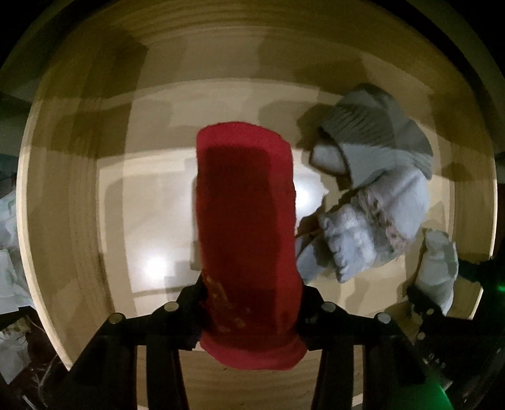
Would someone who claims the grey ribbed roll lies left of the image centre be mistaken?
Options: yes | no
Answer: yes
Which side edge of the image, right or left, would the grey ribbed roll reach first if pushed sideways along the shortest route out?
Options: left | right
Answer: right
